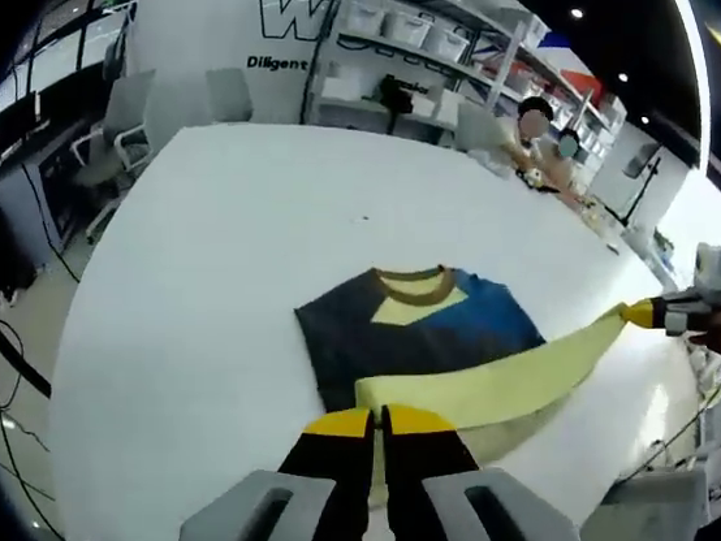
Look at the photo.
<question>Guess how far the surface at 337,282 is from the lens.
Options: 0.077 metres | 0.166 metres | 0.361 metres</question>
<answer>0.361 metres</answer>
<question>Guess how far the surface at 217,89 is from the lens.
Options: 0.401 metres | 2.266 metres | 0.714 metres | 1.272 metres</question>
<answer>1.272 metres</answer>
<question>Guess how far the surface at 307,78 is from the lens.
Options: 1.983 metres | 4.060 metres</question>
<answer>1.983 metres</answer>
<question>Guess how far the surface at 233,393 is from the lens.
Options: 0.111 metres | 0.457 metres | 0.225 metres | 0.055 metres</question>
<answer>0.225 metres</answer>
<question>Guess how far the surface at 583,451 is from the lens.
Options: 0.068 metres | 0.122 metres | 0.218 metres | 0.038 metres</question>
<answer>0.218 metres</answer>
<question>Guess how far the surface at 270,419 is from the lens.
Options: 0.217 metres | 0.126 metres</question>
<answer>0.217 metres</answer>
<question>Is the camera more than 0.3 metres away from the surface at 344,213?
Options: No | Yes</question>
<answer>Yes</answer>
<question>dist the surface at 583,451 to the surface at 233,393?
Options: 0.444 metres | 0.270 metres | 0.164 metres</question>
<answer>0.444 metres</answer>
